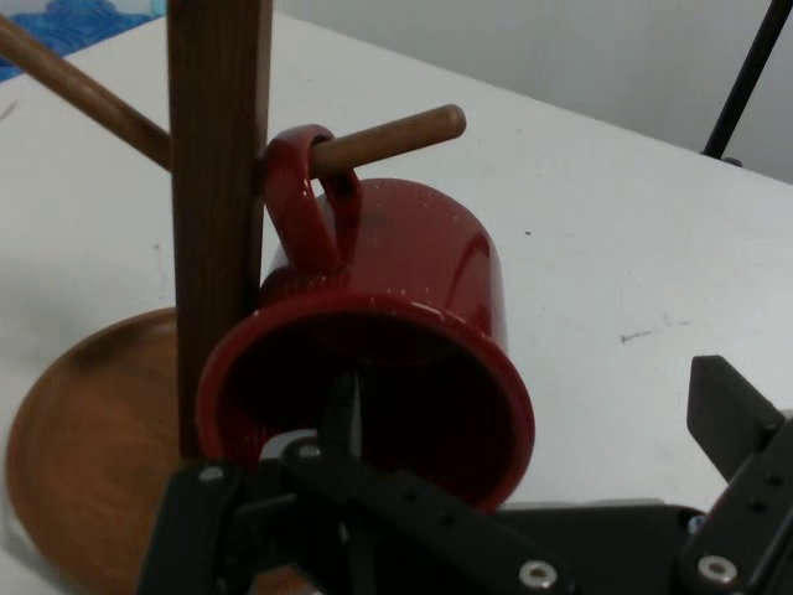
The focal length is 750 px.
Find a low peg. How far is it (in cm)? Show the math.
Pixel: (390, 133)
Edges: (310, 164), (465, 119)
Apparent span = sqrt((465 - 310)^2 + (164 - 119)^2) = 161 px
Physical span: about 4.5 cm
Distance = focal length * physical span / apparent span = 750 * 4.5 / 161 = 21.0 cm
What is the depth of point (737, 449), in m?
0.157
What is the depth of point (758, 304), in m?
0.466
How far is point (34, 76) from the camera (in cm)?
20.6
